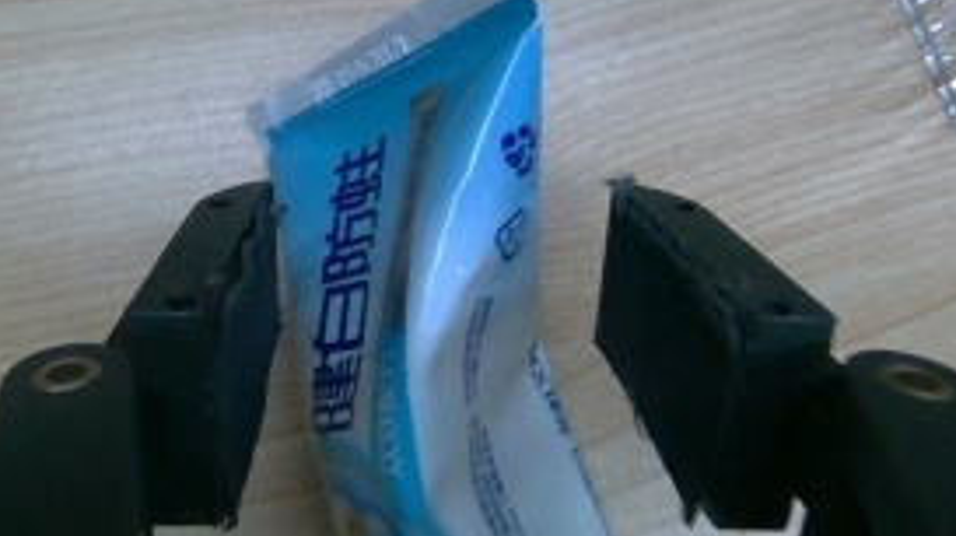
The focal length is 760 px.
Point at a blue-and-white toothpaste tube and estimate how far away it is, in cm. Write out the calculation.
Position in the image: (400, 131)
Edges: (289, 329), (537, 289)
Span in pixels = √((537 - 289)² + (329 - 289)²) = 251 px
Real span ≈ 3.4 cm
Depth = focal length × real span / span in pixels = 760 × 3.4 / 251 = 10.3 cm
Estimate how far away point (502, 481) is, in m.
0.096
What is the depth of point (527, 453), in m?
0.103
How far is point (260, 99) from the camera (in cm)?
13.4
